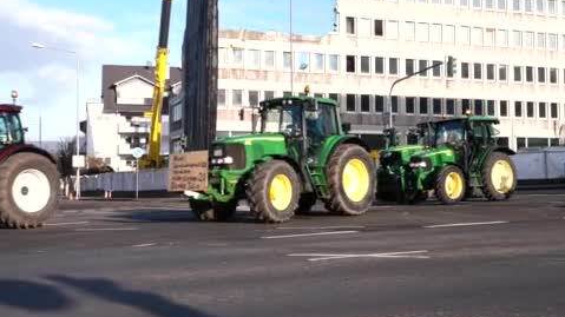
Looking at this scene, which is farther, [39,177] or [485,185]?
[485,185]

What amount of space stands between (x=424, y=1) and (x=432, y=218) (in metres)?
58.0

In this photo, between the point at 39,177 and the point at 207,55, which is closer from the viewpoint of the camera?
the point at 39,177

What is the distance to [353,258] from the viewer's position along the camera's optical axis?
10162 millimetres

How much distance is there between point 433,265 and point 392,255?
3.46 ft

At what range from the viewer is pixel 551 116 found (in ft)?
256

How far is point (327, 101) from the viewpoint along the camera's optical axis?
17715 mm

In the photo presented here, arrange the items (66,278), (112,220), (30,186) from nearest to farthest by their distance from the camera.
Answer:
(66,278) < (30,186) < (112,220)

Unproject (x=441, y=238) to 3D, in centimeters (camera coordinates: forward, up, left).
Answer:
(1245, -120, -238)

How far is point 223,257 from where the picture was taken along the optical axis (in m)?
10.6

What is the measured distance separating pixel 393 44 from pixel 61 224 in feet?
184

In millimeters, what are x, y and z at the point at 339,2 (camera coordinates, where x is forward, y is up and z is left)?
(68969, 12951, -4708)

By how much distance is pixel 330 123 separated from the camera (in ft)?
58.9

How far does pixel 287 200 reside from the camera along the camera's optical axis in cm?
1636

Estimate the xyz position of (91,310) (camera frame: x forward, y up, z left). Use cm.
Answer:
(709, -130, 164)

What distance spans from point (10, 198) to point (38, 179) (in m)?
0.78

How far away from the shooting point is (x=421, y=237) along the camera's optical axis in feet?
41.7

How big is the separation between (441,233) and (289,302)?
6359mm

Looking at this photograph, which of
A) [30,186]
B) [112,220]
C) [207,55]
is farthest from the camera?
[207,55]

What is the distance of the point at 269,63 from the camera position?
225 feet

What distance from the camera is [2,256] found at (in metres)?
11.4

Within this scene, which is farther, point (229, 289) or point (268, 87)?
point (268, 87)

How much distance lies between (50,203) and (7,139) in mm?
1534
